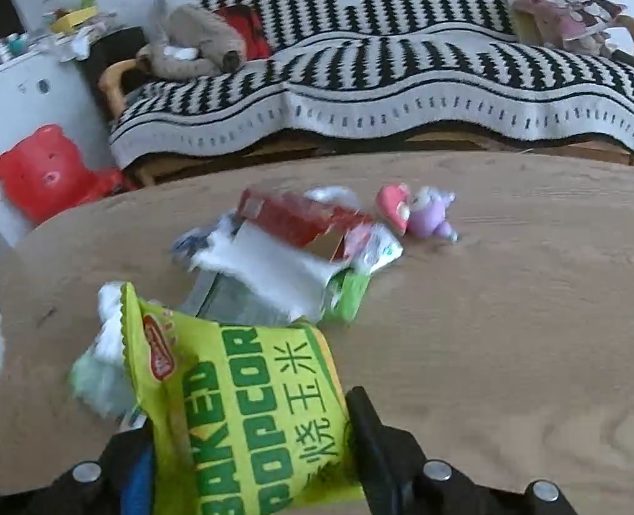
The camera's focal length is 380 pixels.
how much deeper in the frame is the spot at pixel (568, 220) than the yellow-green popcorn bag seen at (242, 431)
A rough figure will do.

Around 24 centimetres.

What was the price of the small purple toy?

The photo cannot show that.

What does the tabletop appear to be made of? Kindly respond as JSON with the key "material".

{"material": "wood"}

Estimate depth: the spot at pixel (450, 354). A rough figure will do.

Around 25 centimetres.

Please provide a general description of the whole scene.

A gripper holds a bright snack packet with green lettering above a tabletop, where a pile of wrappers and a small purple and pink toy also lie. Behind the table is a seat draped with a black and white patterned cover, with a plush toy on it and a red animal-shaped object to its left.

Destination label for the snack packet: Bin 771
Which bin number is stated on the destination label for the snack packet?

The label states bin number 771.

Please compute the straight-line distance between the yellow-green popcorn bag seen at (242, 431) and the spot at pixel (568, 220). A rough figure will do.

Around 39 centimetres.

